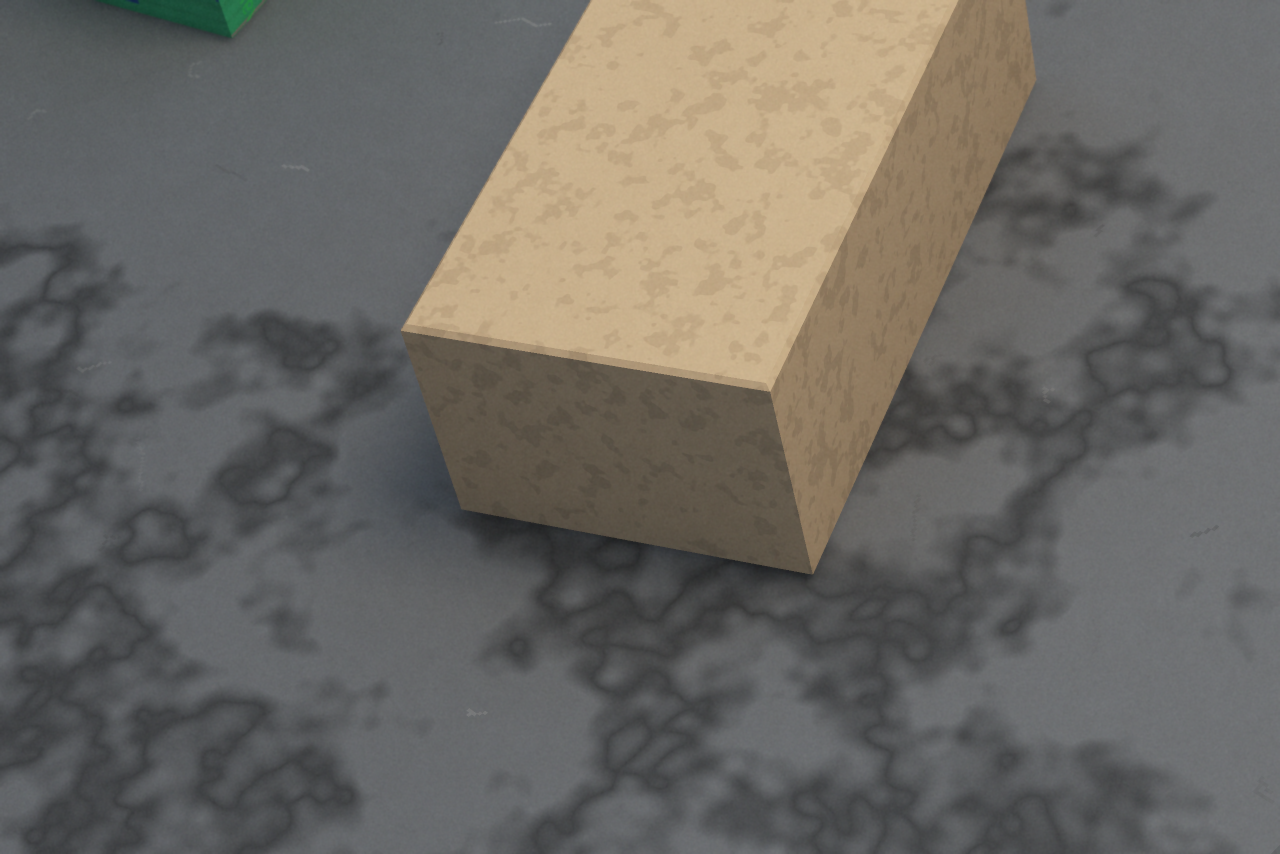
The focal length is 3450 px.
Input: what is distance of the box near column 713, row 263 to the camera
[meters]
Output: 0.502 m
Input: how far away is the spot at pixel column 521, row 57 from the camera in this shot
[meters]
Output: 0.606 m
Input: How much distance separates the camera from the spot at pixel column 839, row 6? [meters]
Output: 0.535 m
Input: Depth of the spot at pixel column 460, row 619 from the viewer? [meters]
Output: 0.520 m
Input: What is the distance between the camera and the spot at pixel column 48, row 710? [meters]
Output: 0.523 m
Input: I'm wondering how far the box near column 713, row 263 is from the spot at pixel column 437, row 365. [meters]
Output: 0.044 m
